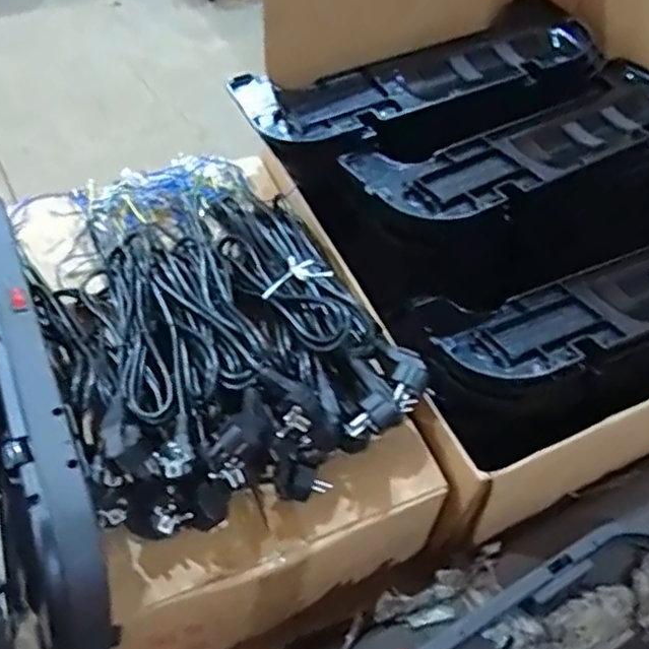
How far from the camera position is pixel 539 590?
0.615 meters

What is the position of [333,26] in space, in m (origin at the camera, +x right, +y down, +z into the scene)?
(0.012, -0.391, 0.882)

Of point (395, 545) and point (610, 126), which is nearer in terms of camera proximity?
point (395, 545)

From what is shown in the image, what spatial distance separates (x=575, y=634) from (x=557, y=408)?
0.217 meters

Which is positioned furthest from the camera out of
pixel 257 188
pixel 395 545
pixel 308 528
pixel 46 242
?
pixel 257 188

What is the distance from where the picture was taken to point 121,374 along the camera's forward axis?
0.680m

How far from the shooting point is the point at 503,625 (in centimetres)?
61.5

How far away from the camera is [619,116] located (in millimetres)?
861

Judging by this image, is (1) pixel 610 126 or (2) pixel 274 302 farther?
(1) pixel 610 126

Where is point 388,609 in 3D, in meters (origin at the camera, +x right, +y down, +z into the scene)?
(0.060, 0.266, 0.630)

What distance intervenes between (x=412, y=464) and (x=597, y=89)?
580 mm

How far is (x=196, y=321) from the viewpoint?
26.65 inches

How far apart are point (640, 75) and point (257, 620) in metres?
0.848

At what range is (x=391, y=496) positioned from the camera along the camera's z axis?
2.055 feet

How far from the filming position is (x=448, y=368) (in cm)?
70.5

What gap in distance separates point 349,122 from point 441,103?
118 mm

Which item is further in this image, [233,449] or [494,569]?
[494,569]

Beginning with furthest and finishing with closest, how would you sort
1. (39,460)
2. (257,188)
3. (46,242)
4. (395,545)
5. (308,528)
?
(257,188)
(46,242)
(395,545)
(308,528)
(39,460)

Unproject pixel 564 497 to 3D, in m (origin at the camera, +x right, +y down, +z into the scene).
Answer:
(0.265, 0.191, 0.742)

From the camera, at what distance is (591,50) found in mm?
884

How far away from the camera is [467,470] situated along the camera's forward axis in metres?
0.627

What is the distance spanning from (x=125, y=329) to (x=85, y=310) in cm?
6.8

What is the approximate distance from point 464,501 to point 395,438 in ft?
0.293
